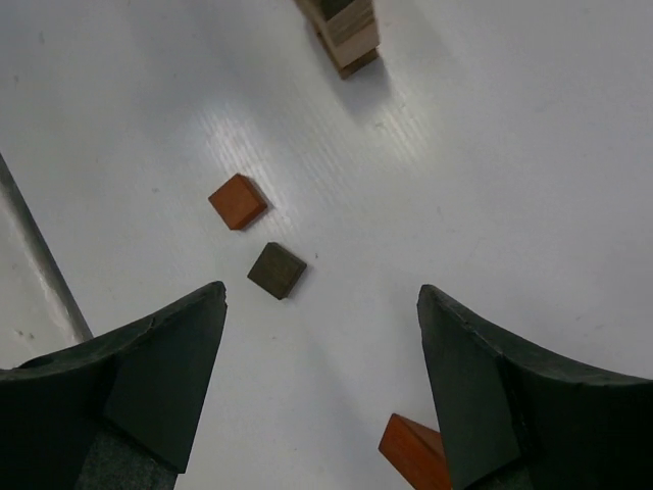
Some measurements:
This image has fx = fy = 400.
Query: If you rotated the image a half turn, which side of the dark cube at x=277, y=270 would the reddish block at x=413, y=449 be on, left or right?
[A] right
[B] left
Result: B
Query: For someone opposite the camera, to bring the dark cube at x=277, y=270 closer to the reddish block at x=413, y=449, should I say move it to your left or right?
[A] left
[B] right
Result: A
